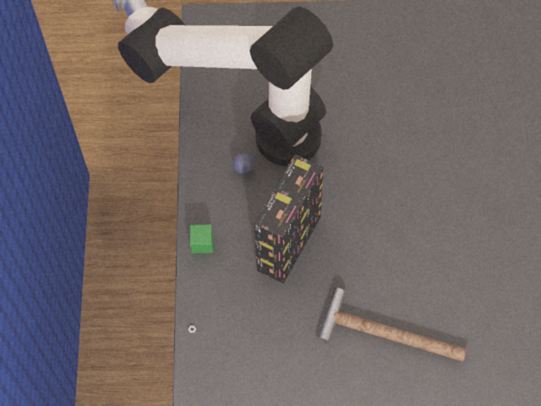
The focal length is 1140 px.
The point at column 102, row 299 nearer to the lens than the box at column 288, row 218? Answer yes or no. no
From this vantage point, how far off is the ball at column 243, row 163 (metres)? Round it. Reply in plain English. From the look of it, the ball at column 243, row 163 is 2.4 metres from the camera.
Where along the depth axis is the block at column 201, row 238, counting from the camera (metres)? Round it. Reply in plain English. The scene depth at the block at column 201, row 238 is 2.3 metres.
